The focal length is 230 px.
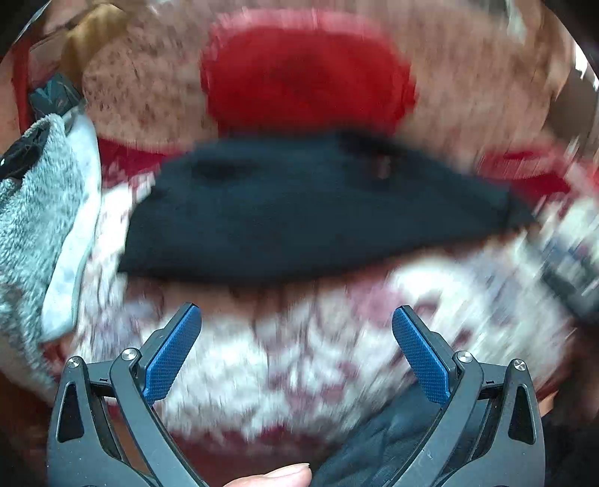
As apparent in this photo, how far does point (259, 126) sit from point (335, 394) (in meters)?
0.414

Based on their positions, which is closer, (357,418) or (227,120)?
(357,418)

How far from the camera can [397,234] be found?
0.188m

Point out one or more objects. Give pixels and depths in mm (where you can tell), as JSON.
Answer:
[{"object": "grey fuzzy cloth", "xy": [34, 209]}, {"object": "blanket", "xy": [285, 359], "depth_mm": 147}, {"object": "pants", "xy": [300, 213], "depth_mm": 199}]

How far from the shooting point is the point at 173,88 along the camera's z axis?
0.408 m

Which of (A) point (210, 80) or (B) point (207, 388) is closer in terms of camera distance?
(B) point (207, 388)

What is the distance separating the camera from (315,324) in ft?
0.514

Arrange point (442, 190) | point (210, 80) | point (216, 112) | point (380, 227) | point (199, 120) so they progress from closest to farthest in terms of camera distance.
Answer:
point (380, 227)
point (442, 190)
point (210, 80)
point (216, 112)
point (199, 120)

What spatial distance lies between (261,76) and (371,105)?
20.6 cm

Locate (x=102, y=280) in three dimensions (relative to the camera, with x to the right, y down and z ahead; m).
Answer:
(-0.201, 0.036, 0.175)

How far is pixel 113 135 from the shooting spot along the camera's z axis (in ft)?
1.234

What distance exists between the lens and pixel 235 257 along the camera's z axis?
16.8 centimetres

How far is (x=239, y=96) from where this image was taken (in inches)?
13.48

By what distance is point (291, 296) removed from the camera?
0.553 feet

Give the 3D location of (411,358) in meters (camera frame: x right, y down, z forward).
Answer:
(0.052, 0.050, 0.085)

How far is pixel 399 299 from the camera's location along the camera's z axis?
0.162 metres

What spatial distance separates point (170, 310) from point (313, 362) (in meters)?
0.119

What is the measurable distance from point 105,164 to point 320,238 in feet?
1.492
